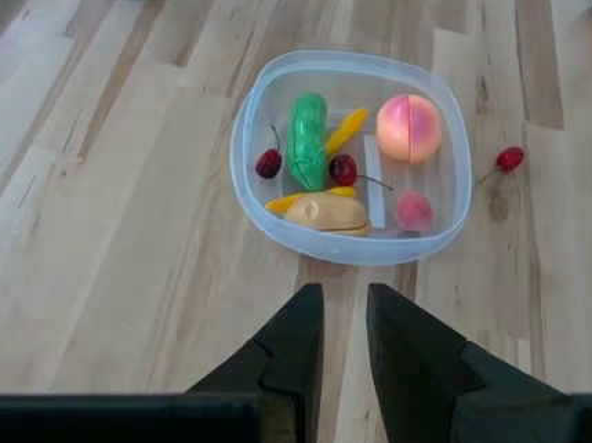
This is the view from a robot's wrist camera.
Prompt: If a cloth is pulled across the picture starting from the left edge, which gets covered first: the green pepper located at [307, 156] or the orange ball?
Response: The green pepper.

Prompt: With x increasing to the right across the image, is the x-coordinate of the orange ball greater than that of the green pepper located at [307, 156]?
Response: Yes.

